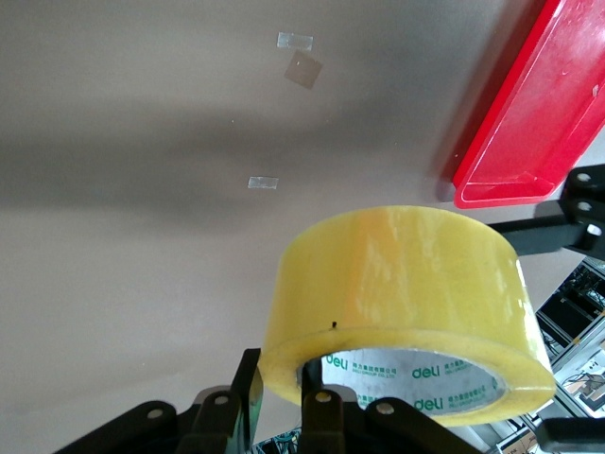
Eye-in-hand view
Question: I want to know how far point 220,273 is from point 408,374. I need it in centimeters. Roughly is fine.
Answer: 27 cm

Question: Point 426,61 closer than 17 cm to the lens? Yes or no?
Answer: no

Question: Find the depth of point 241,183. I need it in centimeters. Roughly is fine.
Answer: 35 cm

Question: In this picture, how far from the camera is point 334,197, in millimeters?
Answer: 422 mm

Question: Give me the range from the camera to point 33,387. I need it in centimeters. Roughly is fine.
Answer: 39 cm

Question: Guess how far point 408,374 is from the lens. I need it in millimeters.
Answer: 181 mm

